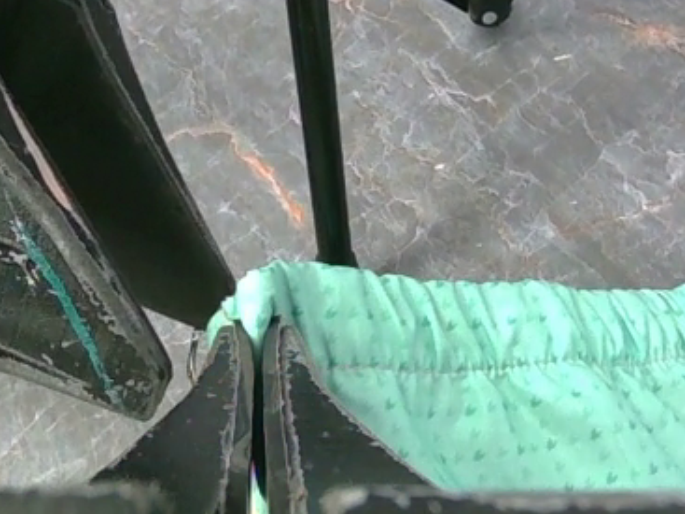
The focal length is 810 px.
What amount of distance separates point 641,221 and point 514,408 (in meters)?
0.151

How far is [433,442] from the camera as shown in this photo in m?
0.170

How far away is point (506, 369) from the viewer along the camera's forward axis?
18.6 centimetres

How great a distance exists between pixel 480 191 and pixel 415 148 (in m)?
0.038

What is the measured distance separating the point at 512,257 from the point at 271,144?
13.1 cm

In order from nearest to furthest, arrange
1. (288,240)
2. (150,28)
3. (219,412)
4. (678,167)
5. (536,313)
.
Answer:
(219,412) < (536,313) < (678,167) < (288,240) < (150,28)

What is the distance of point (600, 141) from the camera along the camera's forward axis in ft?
1.091

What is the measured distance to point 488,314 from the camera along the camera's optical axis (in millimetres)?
184

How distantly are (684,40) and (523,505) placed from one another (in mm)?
351

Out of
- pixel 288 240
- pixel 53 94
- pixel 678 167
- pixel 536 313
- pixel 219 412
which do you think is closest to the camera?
pixel 219 412

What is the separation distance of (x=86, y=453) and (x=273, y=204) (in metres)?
0.135

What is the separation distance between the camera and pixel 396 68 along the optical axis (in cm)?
38.5

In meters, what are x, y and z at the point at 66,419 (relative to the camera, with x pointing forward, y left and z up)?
(0.343, 0.121, -0.071)

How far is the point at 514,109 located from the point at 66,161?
227 millimetres

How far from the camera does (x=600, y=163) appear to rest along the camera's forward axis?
32.7 cm

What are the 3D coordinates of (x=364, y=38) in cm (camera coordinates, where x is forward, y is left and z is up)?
(40.1, -1.0, 10.8)

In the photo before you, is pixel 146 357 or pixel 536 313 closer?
pixel 146 357

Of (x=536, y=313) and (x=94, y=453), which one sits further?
(x=94, y=453)

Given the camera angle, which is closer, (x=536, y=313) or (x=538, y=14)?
(x=536, y=313)

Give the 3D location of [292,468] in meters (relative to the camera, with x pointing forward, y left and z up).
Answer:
(0.084, 0.005, -0.022)

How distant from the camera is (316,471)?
0.082m

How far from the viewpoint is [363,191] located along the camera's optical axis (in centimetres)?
35.5

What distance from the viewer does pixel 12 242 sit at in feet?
0.456
